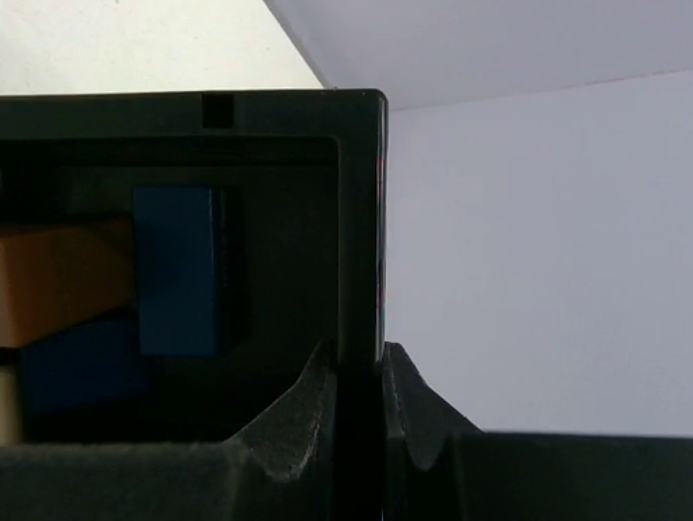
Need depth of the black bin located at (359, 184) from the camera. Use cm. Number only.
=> 10.5
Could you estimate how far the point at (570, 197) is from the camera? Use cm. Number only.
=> 59.1
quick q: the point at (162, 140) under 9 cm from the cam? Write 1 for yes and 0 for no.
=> 0
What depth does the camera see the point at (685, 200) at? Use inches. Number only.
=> 21.5
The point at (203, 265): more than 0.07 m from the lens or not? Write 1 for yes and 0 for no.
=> 1
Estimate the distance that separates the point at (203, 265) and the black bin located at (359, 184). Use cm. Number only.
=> 6.7
